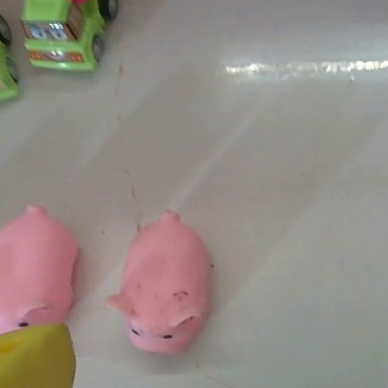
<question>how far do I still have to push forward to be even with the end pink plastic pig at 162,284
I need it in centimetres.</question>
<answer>5.7 cm from the fingertips.</answer>
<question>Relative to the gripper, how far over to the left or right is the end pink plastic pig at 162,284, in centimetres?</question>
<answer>I'd say 3.2 cm left.</answer>
